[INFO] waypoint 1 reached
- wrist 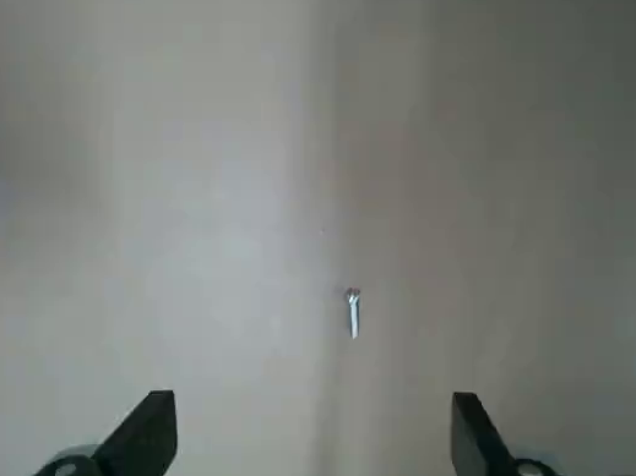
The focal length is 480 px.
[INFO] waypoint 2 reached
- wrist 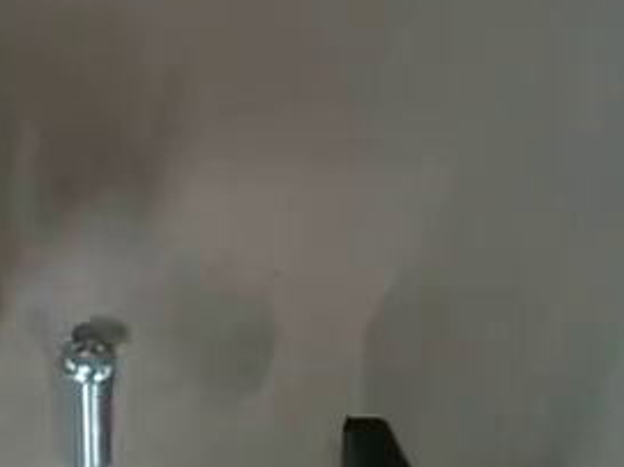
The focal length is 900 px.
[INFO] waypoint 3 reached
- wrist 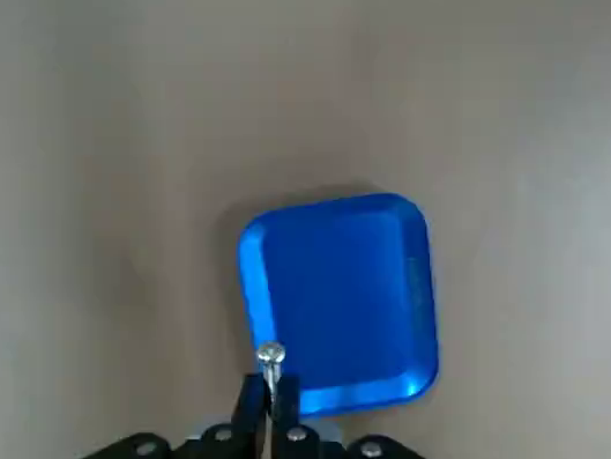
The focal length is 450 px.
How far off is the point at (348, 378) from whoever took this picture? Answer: 8.0 inches
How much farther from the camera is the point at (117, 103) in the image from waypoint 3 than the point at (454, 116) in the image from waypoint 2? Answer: 2.3 inches
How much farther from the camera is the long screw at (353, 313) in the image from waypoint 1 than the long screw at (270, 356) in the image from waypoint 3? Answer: 6.9 inches
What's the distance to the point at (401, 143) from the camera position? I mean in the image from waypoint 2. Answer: 5.7 inches
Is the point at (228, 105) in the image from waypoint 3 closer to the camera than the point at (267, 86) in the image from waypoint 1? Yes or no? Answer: yes
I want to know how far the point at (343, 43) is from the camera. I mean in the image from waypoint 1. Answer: 11.2 inches
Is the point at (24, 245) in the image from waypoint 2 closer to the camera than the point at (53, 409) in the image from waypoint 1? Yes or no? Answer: yes
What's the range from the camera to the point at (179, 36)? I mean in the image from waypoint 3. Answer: 7.8 inches
